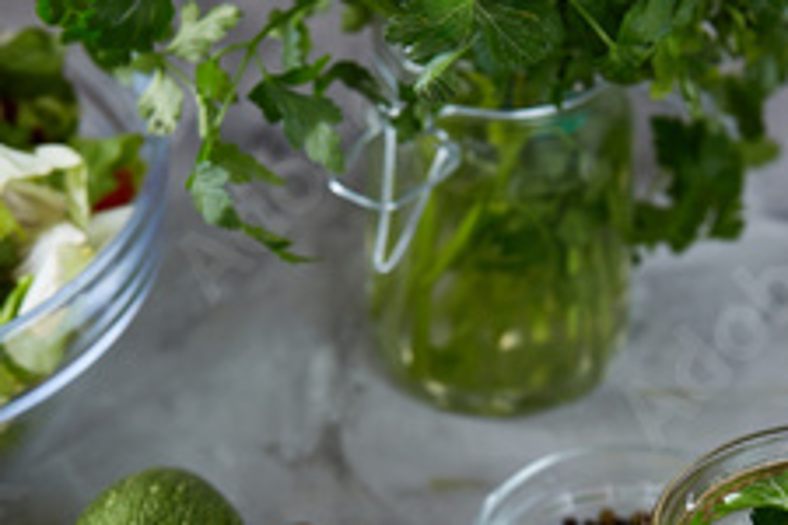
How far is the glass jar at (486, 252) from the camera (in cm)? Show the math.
Edges: (500, 113), (500, 416)
Actual span ≈ 8.9 cm
Span in pixels = 416 - 113 = 303 px
Focal length ≈ 3760 px
Distance = focal length * actual span / span in pixels = 3760 * 8.9 / 303 = 110.4 cm
